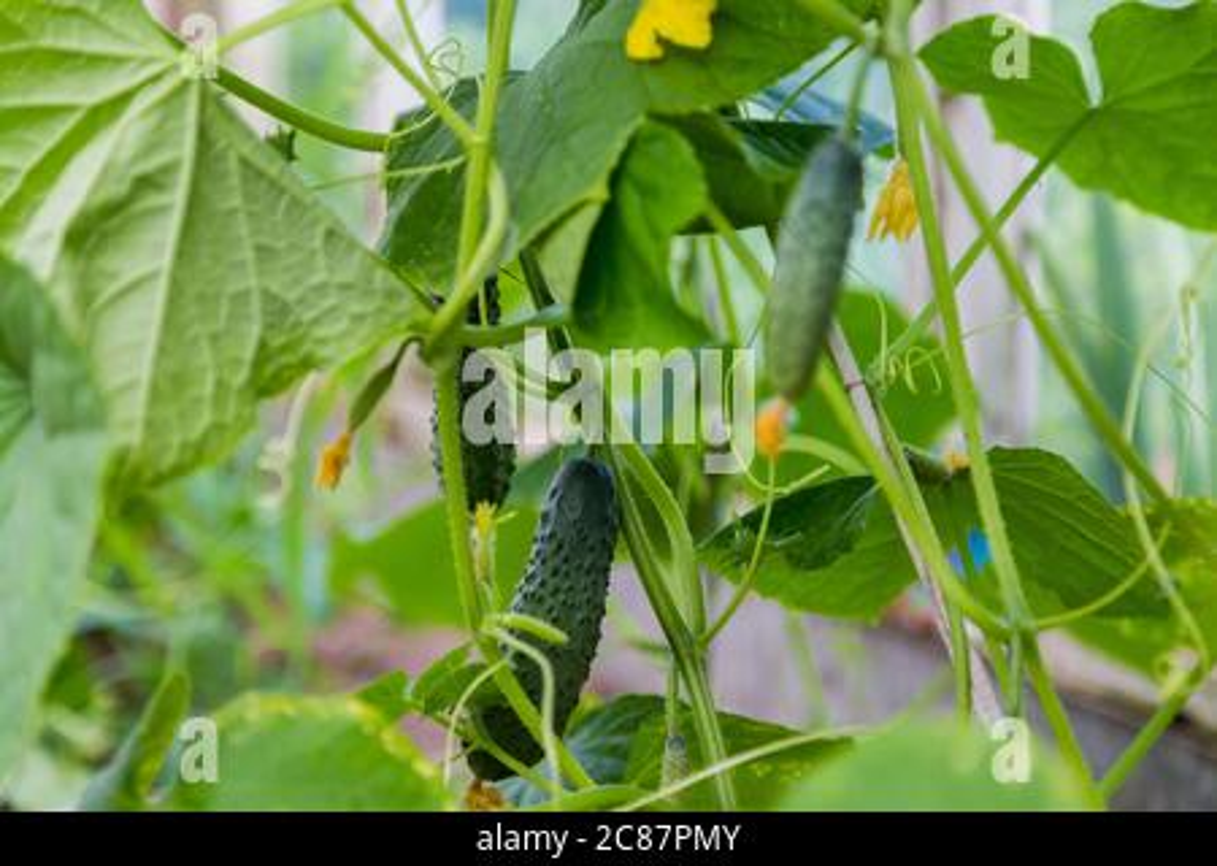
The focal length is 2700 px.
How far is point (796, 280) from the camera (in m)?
0.721
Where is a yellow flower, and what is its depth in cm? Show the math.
Pixel: (896, 207)
Edges: (891, 236), (901, 161)
Apparent size = √((901 - 891)² + (236 - 161)²) = 76 px
Actual size ≈ 2.5 cm
Depth = focal length · actual size / apparent size = 2700 · 2.5 / 76 = 88.8 cm
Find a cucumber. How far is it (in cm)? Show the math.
Pixel: (558, 604)
Edges: (507, 775), (599, 464)
Apparent size = √((599 - 507)² + (775 - 464)²) = 324 px
Actual size ≈ 10.7 cm
Depth = focal length · actual size / apparent size = 2700 · 10.7 / 324 = 89.2 cm
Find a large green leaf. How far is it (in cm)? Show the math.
Pixel: (642, 750)
Edges: (512, 780), (842, 750)
Apparent size = √((842 - 512)² + (780 - 750)²) = 331 px
Actual size ≈ 12.2 cm
Depth = focal length · actual size / apparent size = 2700 · 12.2 / 331 = 99.5 cm
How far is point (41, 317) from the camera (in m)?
0.730
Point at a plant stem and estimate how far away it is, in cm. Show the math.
Pixel: (953, 320)
Edges: (893, 6), (1018, 629)
Apparent size = √((1018 - 893)² + (629 - 6)²) = 635 px
Actual size ≈ 19.4 cm
Depth = focal length · actual size / apparent size = 2700 · 19.4 / 635 = 82.5 cm
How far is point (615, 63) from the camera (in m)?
0.835
